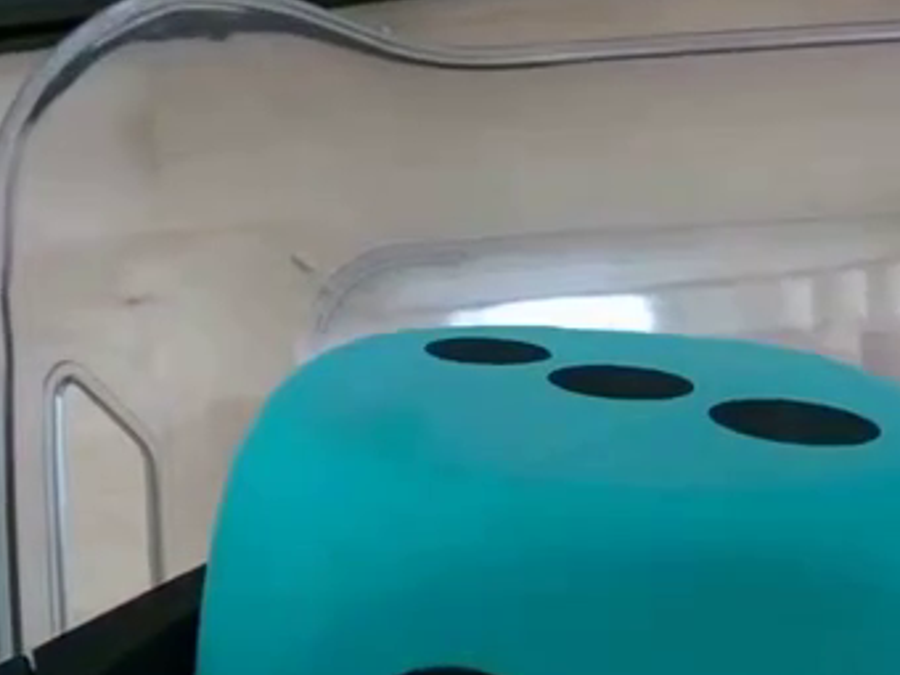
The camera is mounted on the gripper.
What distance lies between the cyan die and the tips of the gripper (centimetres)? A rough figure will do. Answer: 5 centimetres
